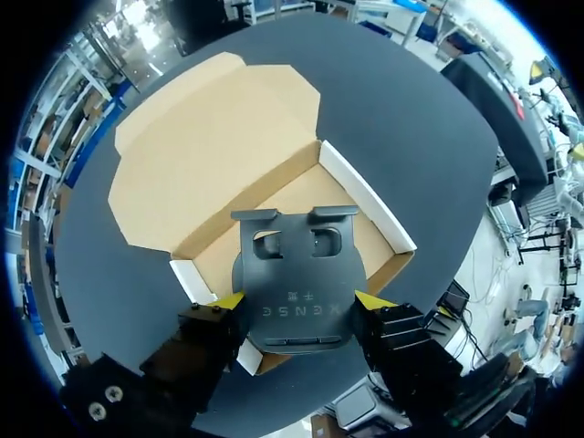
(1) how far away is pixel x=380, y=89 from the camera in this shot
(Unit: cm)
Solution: roughly 24.7 cm
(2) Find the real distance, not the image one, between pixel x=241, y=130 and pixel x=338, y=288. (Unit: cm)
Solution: roughly 16.8 cm
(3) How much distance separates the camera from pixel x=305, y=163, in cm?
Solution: roughly 20.3 cm
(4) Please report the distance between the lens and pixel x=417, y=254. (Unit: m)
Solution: roughly 0.203 m
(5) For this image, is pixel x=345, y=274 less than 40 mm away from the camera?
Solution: no
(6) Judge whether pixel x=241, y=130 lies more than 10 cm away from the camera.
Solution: yes
